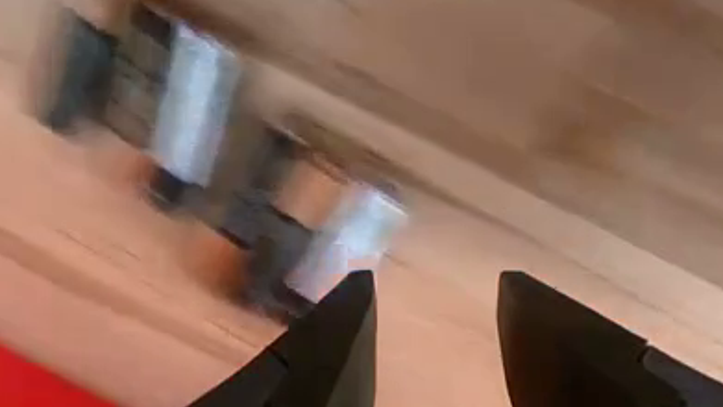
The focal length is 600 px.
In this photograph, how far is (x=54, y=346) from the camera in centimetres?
20.8

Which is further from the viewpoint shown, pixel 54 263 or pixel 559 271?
pixel 54 263

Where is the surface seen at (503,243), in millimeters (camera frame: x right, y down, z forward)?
(37, 10, 153)

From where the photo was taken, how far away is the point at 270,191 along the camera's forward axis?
0.156 m

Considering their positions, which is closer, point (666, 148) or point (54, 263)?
point (666, 148)

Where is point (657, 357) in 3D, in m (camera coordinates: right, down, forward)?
(0.036, 0.019, 0.071)

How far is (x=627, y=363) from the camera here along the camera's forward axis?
0.069 metres

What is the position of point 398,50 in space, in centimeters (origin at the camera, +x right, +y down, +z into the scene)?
(0.9, -3.6, 14.1)

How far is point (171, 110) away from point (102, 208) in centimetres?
4.9

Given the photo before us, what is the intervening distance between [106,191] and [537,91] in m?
0.124

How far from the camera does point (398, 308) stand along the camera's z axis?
0.552 ft

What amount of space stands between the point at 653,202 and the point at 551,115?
0.032 metres

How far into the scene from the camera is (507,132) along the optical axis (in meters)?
0.142

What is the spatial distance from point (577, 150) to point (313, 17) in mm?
70

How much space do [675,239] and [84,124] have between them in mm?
158

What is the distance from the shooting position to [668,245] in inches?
5.62

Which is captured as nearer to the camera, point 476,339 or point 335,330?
point 335,330

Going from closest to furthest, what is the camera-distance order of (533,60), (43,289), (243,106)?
(533,60), (243,106), (43,289)

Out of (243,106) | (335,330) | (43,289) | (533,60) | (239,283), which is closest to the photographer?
(335,330)

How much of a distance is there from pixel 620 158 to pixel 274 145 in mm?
84

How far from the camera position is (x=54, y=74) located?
0.537 feet

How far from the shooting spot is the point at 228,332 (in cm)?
18.7

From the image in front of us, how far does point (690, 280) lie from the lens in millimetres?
145
